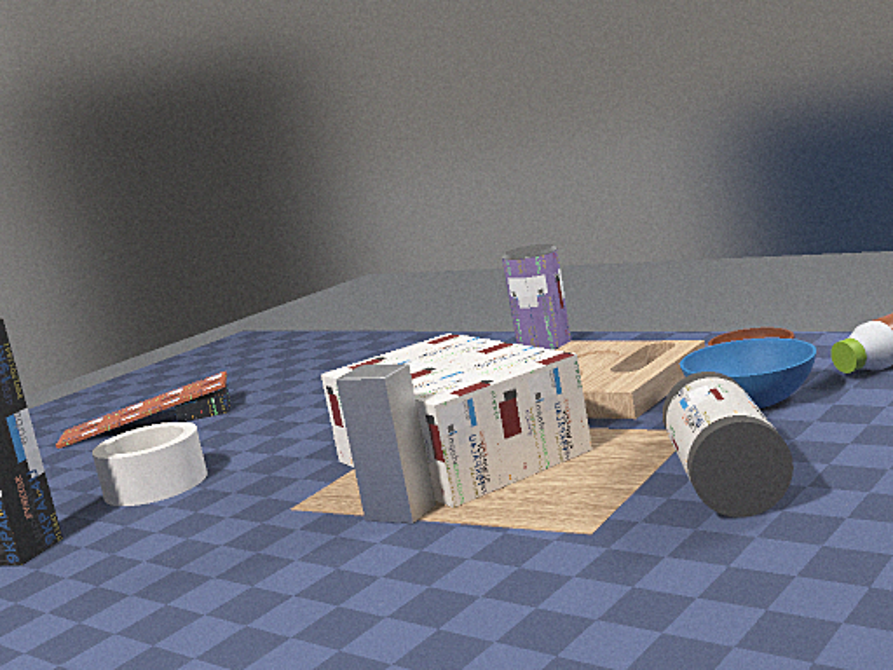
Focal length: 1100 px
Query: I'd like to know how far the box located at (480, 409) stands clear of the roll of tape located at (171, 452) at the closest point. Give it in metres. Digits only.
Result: 0.138
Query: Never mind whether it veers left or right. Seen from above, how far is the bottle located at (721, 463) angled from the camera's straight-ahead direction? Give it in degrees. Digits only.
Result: 5
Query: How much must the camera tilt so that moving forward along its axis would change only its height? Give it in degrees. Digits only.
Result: 78
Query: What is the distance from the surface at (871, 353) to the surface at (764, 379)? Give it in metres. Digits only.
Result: 0.130
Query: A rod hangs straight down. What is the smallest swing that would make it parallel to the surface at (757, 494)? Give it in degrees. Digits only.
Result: 0
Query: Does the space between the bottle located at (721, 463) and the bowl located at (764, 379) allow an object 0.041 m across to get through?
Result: No.
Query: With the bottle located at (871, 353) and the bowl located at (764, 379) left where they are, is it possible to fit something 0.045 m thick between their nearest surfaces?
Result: No.
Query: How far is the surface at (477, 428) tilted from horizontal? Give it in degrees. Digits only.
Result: 90
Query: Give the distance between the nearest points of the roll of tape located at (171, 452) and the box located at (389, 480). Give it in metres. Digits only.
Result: 0.237
